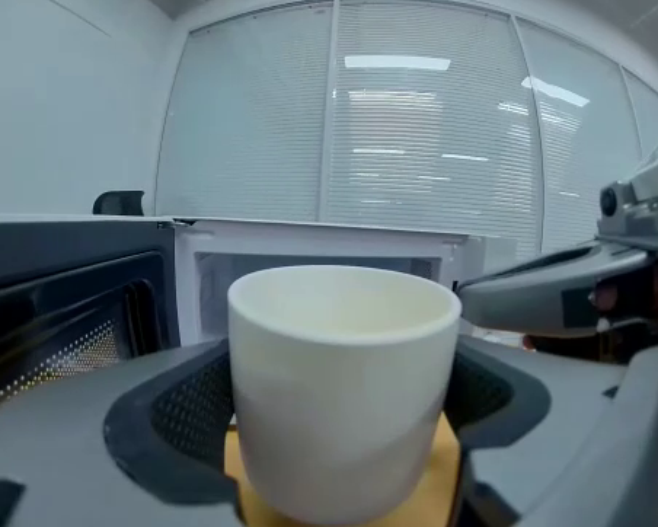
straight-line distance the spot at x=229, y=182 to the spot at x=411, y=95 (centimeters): 106
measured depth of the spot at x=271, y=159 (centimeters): 102
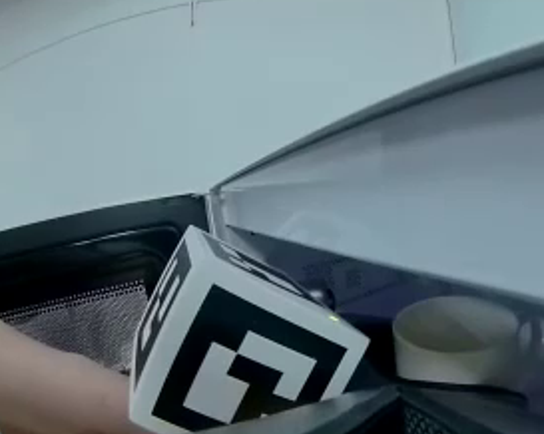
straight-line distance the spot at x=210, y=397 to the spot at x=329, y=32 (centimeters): 193
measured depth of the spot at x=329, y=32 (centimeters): 163
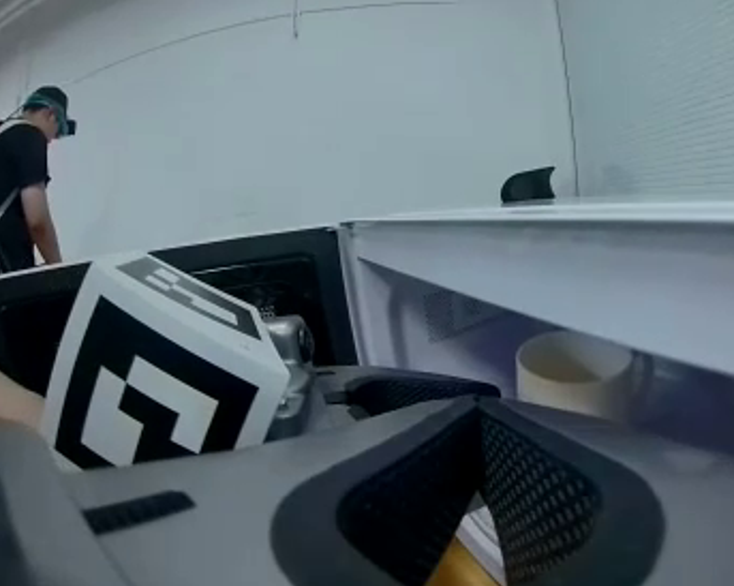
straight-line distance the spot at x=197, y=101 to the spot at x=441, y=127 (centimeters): 144
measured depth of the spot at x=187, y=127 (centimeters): 177
